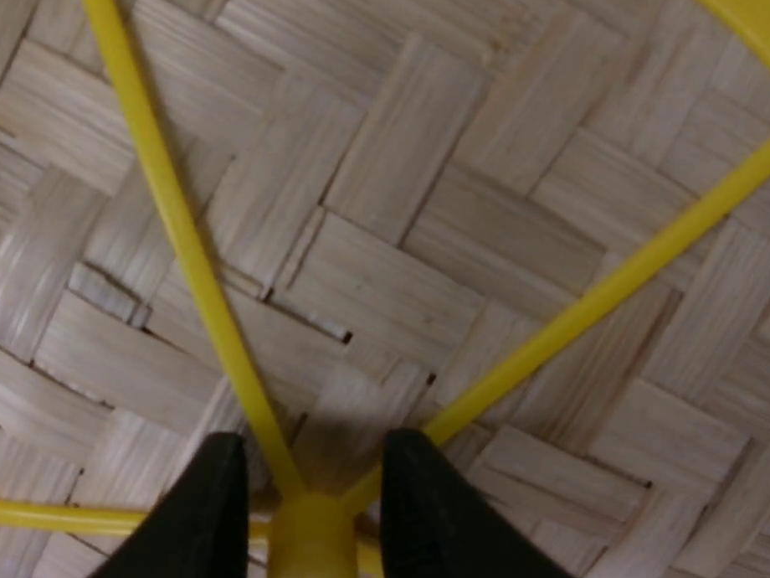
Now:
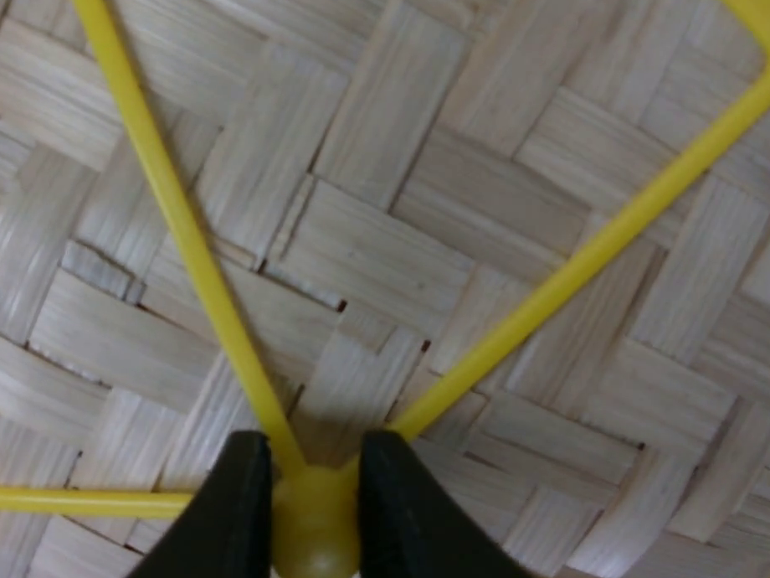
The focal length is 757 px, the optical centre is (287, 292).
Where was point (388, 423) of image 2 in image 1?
moved
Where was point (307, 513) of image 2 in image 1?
moved
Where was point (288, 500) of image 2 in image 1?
moved
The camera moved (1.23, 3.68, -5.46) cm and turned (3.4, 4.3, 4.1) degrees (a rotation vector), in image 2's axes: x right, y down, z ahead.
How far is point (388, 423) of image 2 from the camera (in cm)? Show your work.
In image 1: it moved, so can't triangulate
Depth ≈ 11.6 cm
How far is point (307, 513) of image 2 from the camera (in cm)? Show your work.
In image 1: it moved, so can't triangulate
Depth ≈ 11.0 cm
